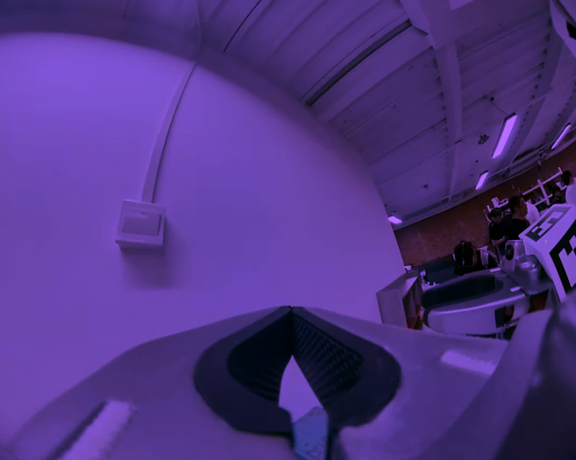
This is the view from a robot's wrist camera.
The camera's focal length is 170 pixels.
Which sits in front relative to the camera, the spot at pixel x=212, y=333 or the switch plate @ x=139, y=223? The spot at pixel x=212, y=333
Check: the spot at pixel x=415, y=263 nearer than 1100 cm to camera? Yep
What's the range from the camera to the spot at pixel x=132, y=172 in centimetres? 29.1 cm
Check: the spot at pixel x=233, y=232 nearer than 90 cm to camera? Yep
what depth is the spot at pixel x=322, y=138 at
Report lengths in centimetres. 117.5 cm
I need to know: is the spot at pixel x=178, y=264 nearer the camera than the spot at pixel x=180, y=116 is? Yep
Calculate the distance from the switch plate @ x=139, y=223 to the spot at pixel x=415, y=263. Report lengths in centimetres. 712.8 cm
